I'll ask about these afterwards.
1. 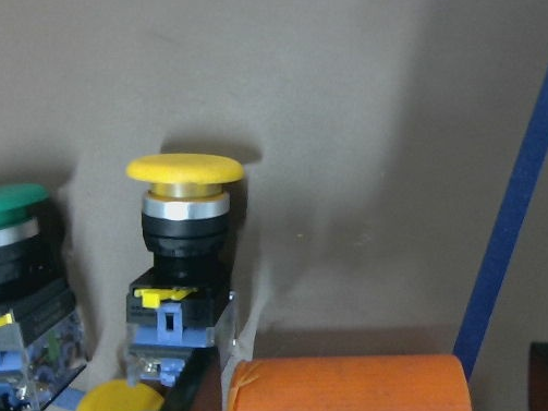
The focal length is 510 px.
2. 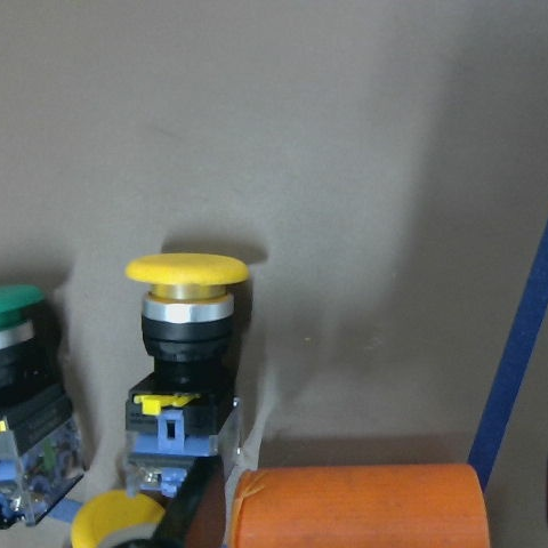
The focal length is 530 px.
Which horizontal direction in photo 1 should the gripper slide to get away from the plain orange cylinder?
left
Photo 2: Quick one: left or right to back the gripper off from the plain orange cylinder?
left
